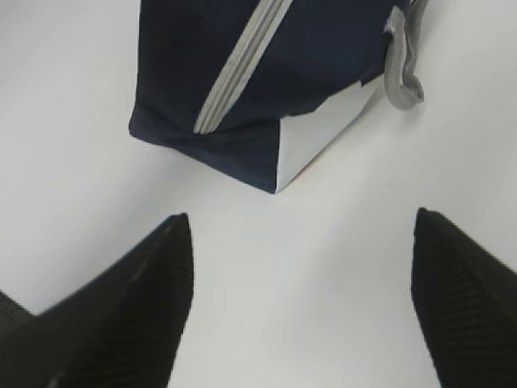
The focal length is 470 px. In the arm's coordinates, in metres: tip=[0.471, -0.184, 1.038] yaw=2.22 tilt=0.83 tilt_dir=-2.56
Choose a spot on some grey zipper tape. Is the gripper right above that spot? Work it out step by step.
Grey zipper tape: at (403, 88)
Where the gripper would land: (273, 315)
Gap right in the image ~ 0.089 m
Gap up in the image ~ 0.145 m
Image right, in the arm's axes = (cos(yaw), sin(yaw)) = (cos(2.22), sin(2.22)) = (-0.605, 0.797)
Image up, in the arm's axes = (-sin(yaw), cos(yaw)) = (-0.797, -0.605)
Move = gap right * image right + gap up * image up = 0.089 * (-0.605, 0.797) + 0.145 * (-0.797, -0.605) = (-0.169, -0.017) m
Goal = tip + move = (0.471, -0.184) + (-0.169, -0.017) = (0.302, -0.201) m
Length of the move = sqrt((-0.169)**2 + (-0.017)**2) = 0.170 m
Lined up (within 0.02 m)? 0.170 >= 0.02, so no
